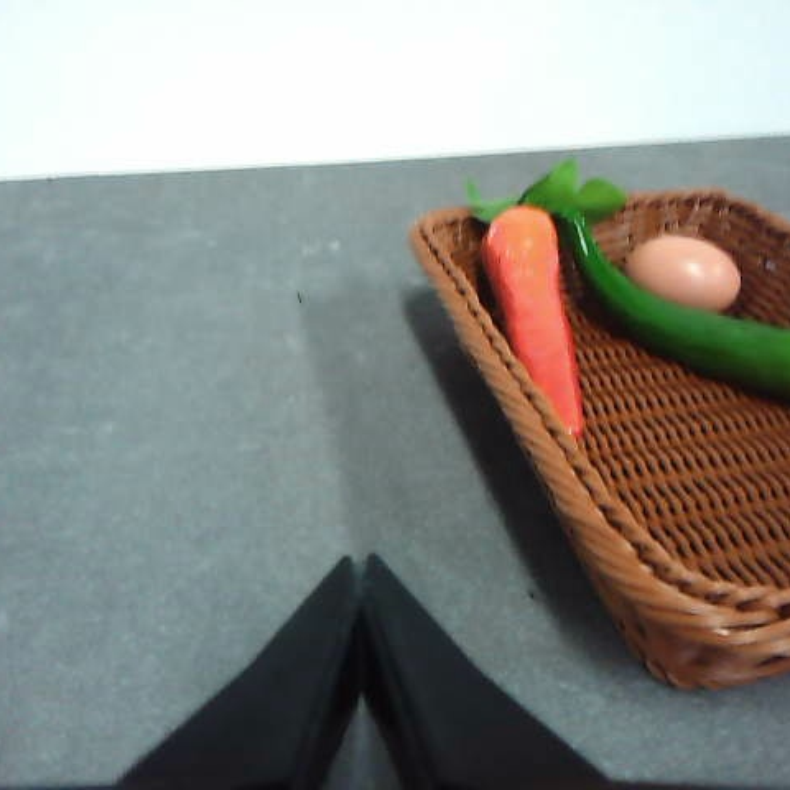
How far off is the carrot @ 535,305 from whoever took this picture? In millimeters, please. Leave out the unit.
359
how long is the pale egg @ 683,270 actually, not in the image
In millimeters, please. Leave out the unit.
58
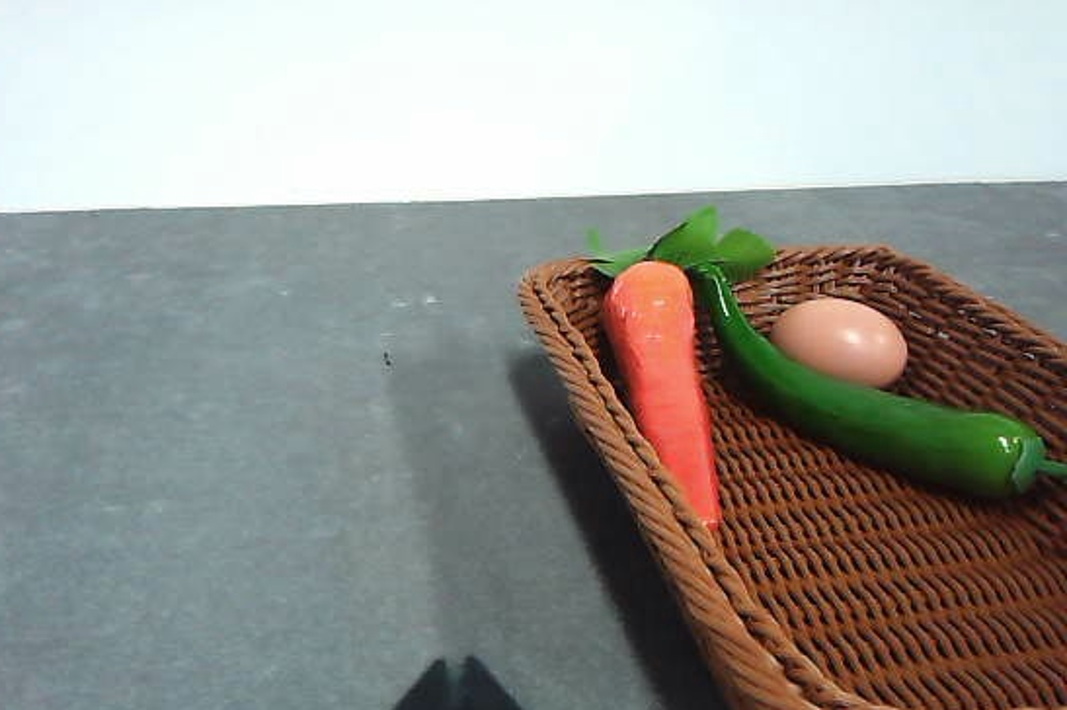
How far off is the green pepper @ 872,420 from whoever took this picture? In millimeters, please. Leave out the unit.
357
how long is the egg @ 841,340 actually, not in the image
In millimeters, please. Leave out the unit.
57
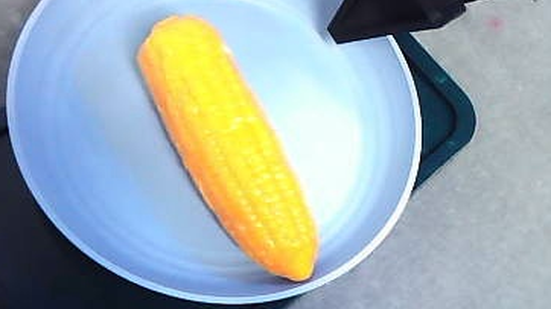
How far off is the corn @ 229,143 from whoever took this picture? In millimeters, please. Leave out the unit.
325
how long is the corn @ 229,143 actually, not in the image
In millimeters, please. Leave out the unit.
145
